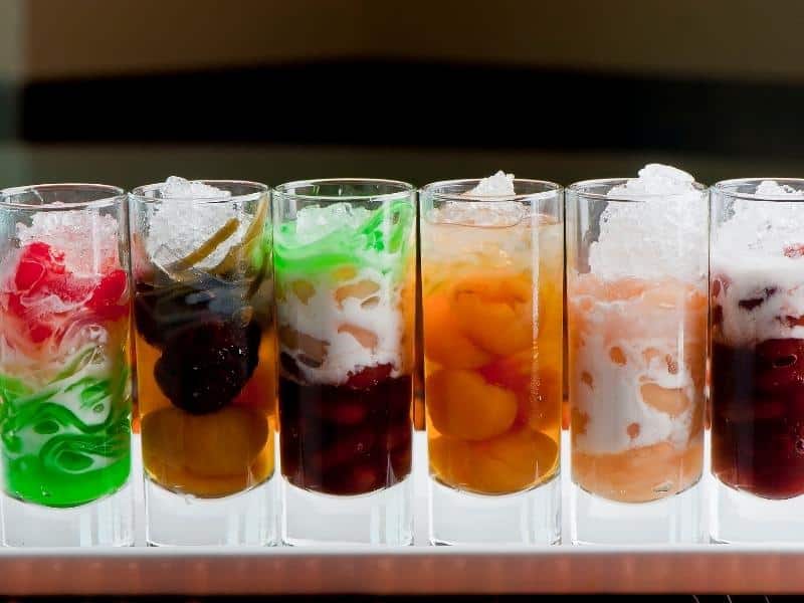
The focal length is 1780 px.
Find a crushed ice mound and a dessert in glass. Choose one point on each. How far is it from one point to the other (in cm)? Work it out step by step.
Crushed ice mound: pixel (653, 228), depth ≈ 50.1 cm
Dessert in glass: pixel (636, 357), depth ≈ 50.8 cm
Difference across the image ≈ 3.7 cm
Depth difference = 50.8 - 50.1 = 0.7 cm
Distance = √(difference across the image² + depth difference²) = √(3.7² + 0.7²) = 3.8 cm
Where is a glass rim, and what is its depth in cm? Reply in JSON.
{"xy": [488, 198], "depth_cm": 50.4}
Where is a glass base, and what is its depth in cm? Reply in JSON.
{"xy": [211, 518], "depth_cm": 51.7}
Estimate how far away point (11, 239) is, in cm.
50.2
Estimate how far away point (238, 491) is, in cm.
51.8
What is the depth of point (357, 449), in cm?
51.4
